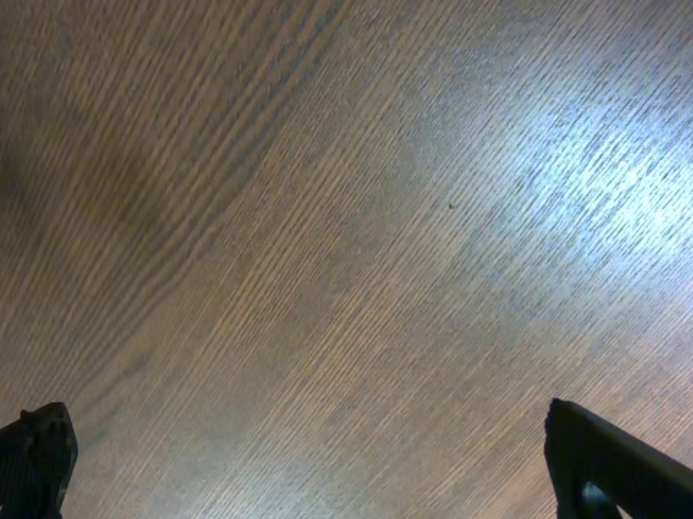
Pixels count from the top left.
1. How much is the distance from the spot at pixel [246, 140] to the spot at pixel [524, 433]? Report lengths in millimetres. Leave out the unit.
218
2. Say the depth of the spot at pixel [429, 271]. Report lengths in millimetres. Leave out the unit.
227
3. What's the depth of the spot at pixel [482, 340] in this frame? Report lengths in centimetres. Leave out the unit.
24.5
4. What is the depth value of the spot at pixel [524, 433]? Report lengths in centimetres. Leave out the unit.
27.2
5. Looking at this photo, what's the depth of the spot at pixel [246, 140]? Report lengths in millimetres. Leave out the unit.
193
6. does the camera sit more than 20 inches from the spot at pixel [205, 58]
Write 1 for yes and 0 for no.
0
